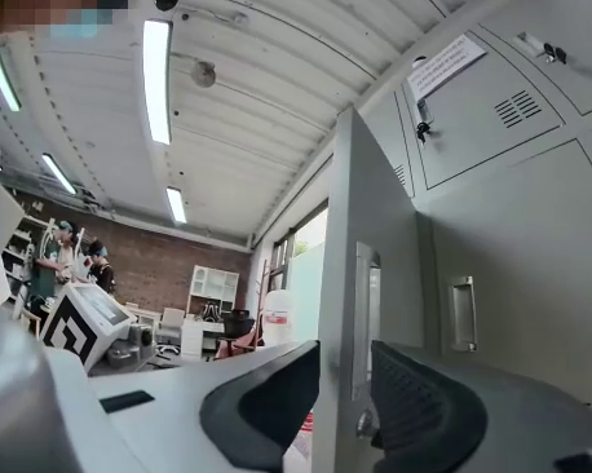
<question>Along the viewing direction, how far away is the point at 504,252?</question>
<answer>16 cm or so.</answer>
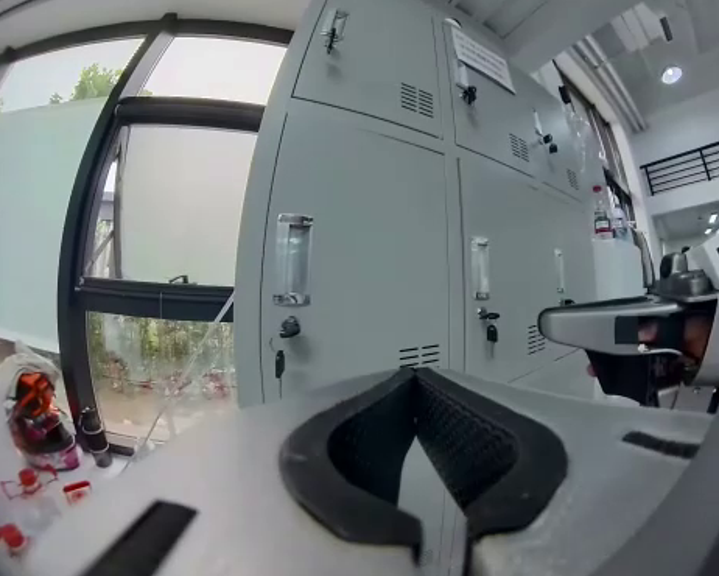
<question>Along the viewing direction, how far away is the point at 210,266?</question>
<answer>101 cm or so.</answer>
